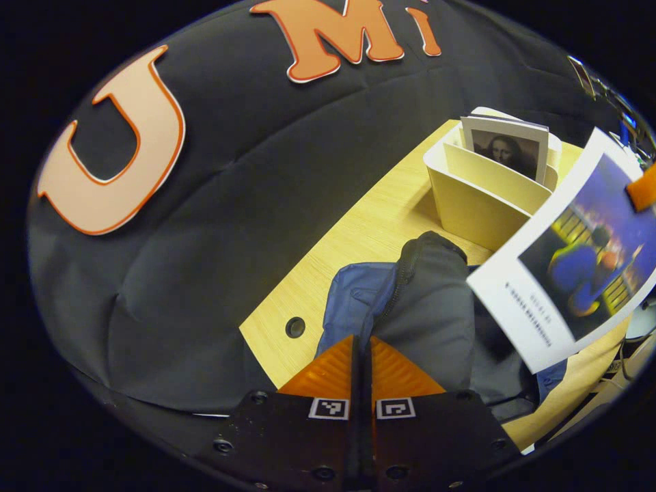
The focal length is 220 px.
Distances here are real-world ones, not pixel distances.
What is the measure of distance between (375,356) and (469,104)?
1180 millimetres

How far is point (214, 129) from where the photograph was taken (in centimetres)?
25.3

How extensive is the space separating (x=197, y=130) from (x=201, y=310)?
404 mm

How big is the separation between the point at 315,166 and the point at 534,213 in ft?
1.462

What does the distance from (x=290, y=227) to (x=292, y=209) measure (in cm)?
4.9

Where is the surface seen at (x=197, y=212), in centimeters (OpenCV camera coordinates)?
(-22.1, -6.3, 31.6)

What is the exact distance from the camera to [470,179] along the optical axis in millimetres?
341

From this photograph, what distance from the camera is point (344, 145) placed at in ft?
1.423

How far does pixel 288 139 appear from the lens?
1.127ft

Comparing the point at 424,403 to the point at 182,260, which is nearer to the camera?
the point at 424,403

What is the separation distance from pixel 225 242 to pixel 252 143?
8.23 inches

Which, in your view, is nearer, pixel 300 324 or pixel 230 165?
pixel 230 165

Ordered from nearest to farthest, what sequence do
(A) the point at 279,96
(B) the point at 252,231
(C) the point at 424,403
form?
(C) the point at 424,403 < (A) the point at 279,96 < (B) the point at 252,231

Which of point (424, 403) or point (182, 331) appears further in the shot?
point (182, 331)

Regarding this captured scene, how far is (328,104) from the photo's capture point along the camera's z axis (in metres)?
0.342

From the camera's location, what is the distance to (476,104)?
66.0cm

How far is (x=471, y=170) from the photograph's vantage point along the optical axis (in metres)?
0.320

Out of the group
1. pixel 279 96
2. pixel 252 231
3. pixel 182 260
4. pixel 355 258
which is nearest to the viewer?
pixel 279 96

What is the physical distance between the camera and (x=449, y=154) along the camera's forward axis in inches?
13.00

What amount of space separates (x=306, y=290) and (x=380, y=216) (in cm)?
27.3

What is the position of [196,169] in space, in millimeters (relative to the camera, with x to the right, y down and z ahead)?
(-207, -132, 275)

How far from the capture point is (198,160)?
0.268 meters

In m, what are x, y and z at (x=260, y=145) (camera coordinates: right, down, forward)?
(-0.117, -0.191, 0.320)
